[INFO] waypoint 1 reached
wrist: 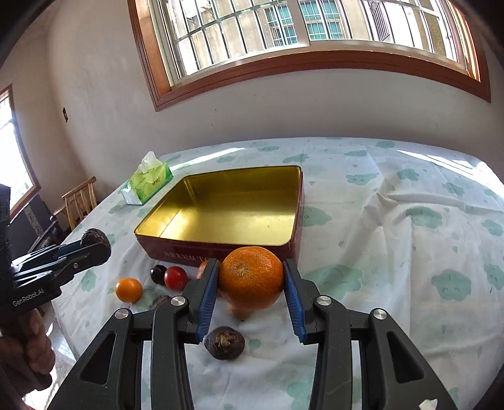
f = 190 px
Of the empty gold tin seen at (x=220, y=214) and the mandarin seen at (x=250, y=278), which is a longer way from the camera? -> The empty gold tin
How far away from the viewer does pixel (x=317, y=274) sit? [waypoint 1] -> 19.5 cm
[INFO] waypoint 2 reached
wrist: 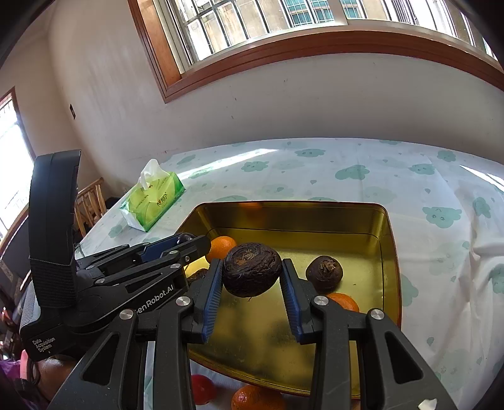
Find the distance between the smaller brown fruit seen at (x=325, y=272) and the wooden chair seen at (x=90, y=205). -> 142.5 cm
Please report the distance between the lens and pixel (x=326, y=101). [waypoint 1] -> 53.1 cm
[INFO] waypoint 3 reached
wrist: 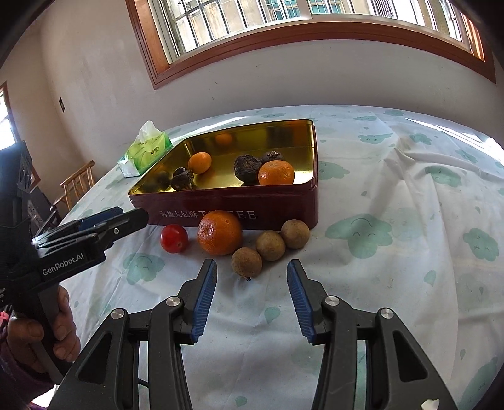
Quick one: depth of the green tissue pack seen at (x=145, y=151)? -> 39.9 cm
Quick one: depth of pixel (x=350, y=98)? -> 49.7 cm
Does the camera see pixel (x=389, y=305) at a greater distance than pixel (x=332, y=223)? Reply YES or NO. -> NO
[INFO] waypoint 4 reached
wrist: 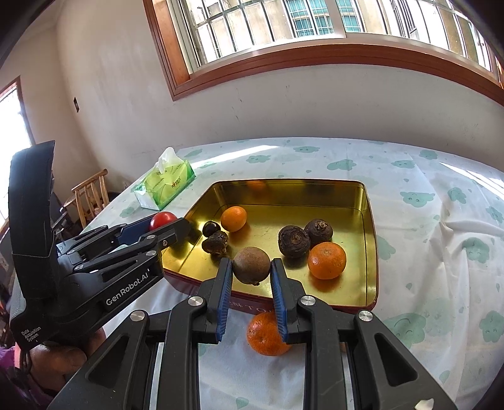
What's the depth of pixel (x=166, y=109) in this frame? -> 83.1 cm
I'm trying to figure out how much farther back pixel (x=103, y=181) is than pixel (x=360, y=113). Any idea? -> 48.4 cm
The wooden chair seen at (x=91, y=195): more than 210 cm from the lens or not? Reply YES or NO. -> NO
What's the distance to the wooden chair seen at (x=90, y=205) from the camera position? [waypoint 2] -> 98.1 cm
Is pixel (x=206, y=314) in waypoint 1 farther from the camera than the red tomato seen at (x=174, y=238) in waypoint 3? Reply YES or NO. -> NO
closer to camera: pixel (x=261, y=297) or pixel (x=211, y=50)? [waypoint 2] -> Pixel (x=261, y=297)
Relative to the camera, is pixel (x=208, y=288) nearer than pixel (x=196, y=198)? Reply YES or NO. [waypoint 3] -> YES
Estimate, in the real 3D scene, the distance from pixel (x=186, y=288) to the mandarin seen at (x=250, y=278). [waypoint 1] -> 3.5 cm
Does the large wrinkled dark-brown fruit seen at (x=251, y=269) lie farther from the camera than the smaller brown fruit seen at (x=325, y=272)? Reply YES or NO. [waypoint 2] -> NO
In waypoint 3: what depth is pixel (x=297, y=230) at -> 15.2 cm
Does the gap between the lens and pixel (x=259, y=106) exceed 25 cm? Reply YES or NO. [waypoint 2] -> YES
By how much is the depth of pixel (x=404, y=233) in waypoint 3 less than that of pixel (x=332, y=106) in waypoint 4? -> 36.9 cm
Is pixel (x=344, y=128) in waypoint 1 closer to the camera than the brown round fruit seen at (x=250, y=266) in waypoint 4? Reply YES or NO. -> NO
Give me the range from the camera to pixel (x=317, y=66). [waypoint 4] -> 43.8 cm
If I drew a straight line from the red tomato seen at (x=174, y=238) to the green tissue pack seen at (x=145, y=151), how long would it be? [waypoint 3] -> 33.2 cm
